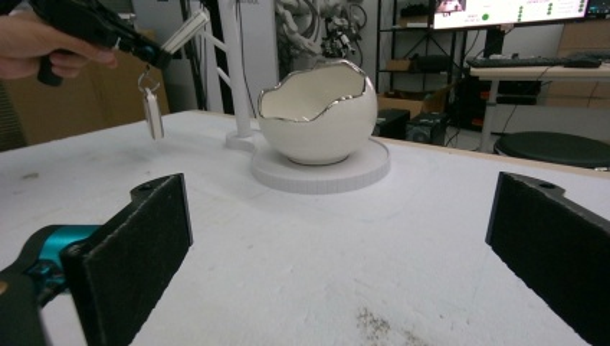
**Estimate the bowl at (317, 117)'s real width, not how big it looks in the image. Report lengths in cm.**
12.5 centimeters

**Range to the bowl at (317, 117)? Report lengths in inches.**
About 11.7 inches from the camera.

